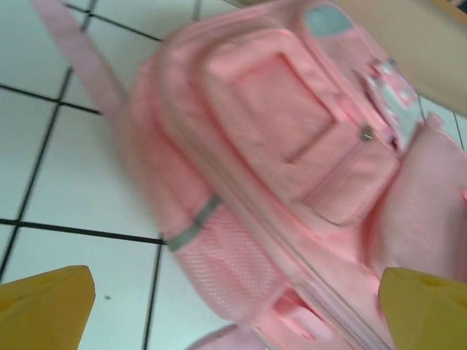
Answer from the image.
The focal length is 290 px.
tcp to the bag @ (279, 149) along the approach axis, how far 122 millimeters
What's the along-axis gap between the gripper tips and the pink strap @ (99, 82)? 195 millimeters
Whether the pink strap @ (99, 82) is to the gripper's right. no
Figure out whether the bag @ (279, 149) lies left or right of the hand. right
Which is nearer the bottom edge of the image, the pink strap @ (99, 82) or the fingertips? the fingertips
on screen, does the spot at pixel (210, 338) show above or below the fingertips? below
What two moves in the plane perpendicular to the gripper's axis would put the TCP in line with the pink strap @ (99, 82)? left by 120 millimeters and up by 35 millimeters
